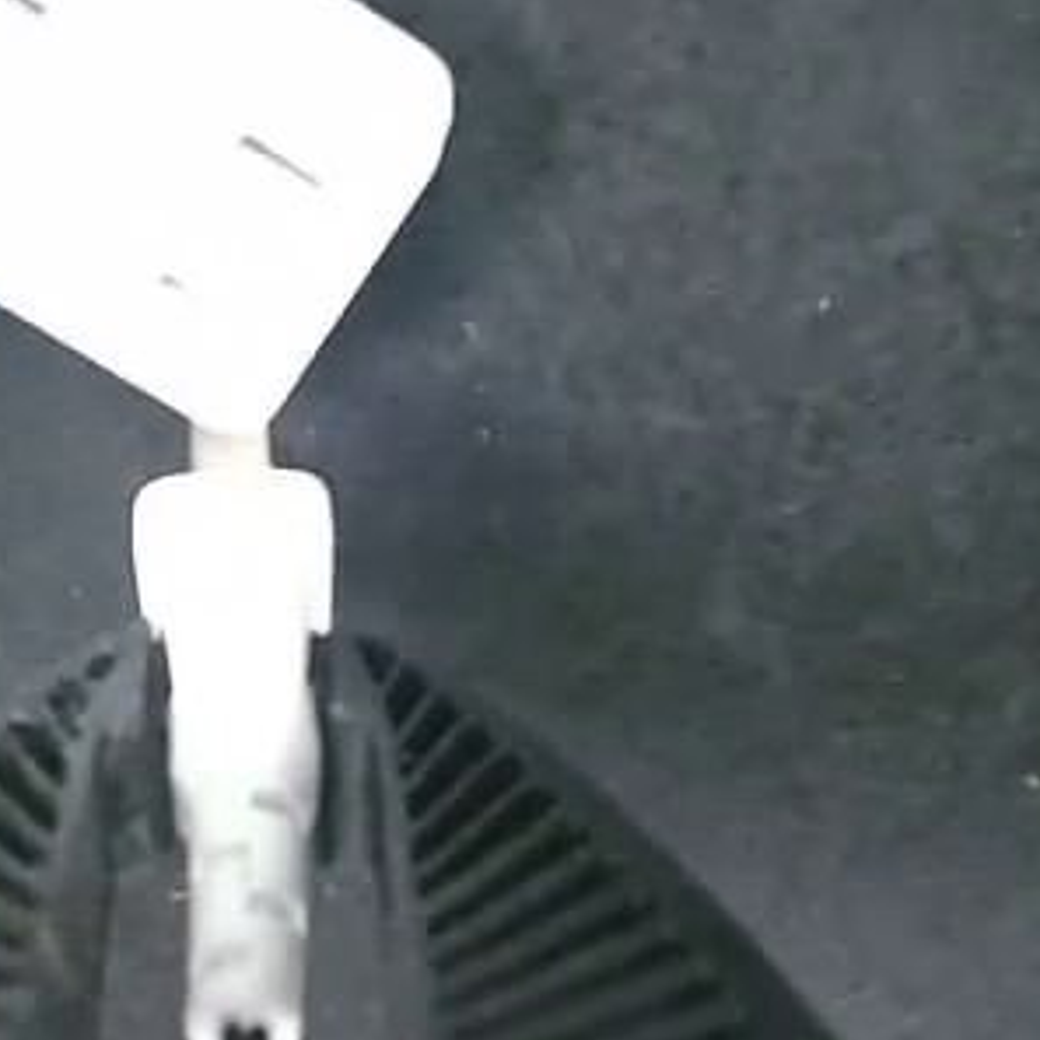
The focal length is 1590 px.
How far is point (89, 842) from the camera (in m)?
0.11
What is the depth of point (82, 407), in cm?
13.9
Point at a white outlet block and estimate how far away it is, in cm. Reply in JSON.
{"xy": [64, 127], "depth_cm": 11.4}
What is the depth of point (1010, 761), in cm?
15.3
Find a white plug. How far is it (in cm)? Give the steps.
Pixel: (229, 667)
Endpoints: (234, 460), (234, 1024)
Apparent size = 1024 - 460 = 564 px
Physical size: about 4.3 cm
Depth = focal length * physical size / apparent size = 1590 * 4.3 / 564 = 12.1 cm
